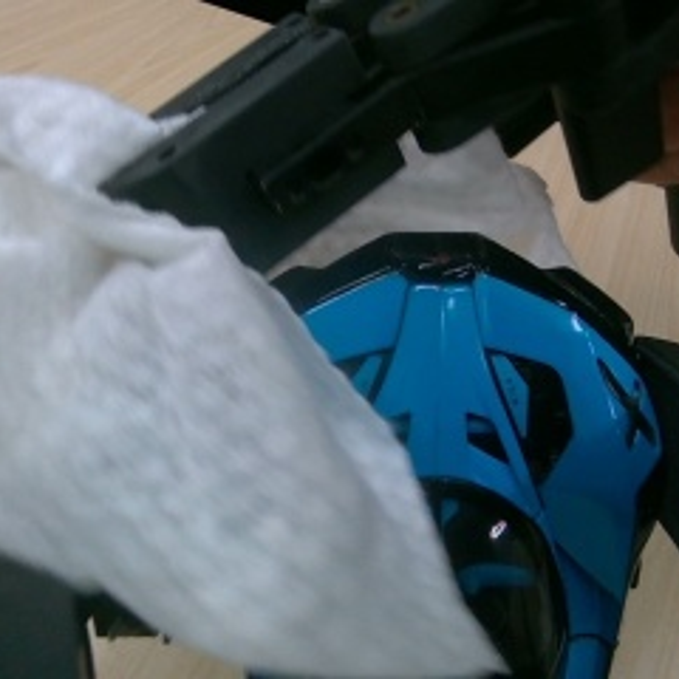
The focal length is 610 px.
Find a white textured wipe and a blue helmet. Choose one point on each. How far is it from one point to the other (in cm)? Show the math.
White textured wipe: at (77, 465), depth ≈ 6.6 cm
Blue helmet: at (482, 343), depth ≈ 8.9 cm
Offset in the image plane ≈ 5.0 cm
Depth offset = 8.9 − 6.6 = 2.3 cm
Straight-line distance = √(offset in the image plane² + depth offset²) = √(5.0² + 2.3²) = 5.5 cm
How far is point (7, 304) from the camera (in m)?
0.062
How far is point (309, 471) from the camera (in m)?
0.069
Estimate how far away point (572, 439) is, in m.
0.090
